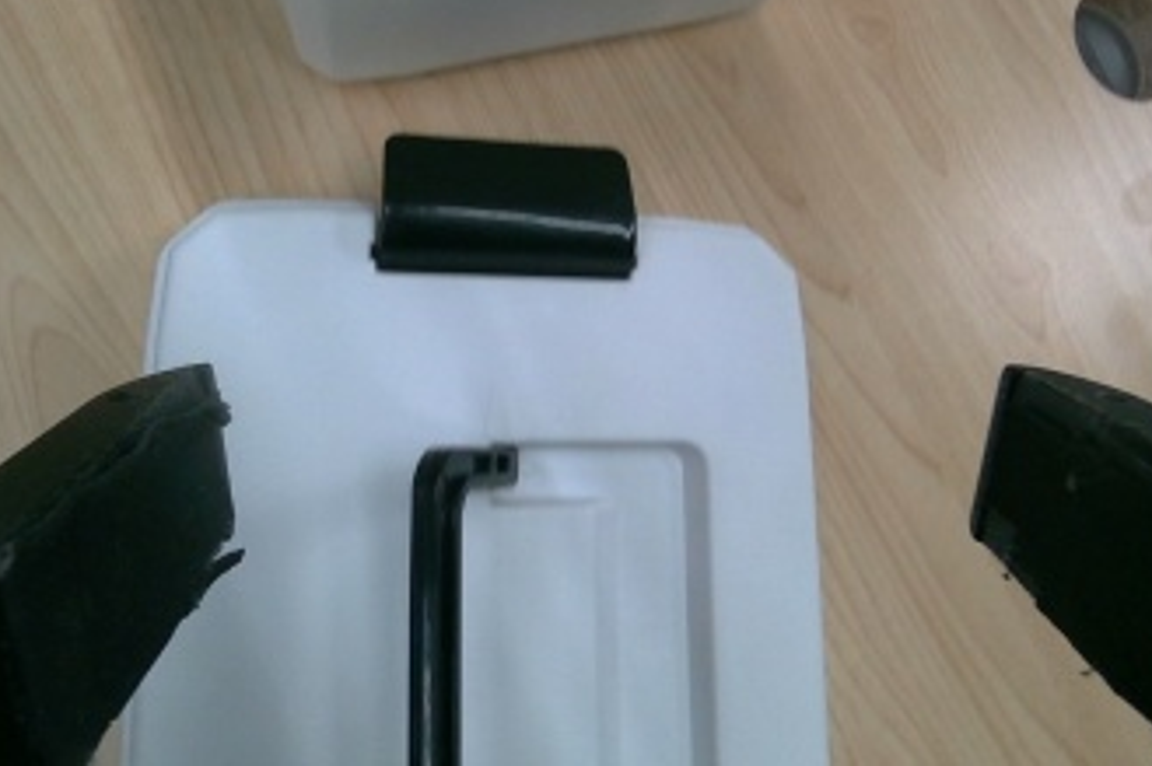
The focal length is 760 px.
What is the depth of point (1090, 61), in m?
0.289
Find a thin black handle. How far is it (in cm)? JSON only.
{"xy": [439, 610], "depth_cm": 18.3}
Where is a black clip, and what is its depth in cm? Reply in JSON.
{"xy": [502, 204], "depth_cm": 19.8}
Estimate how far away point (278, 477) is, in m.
0.196
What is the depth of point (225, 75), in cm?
22.3
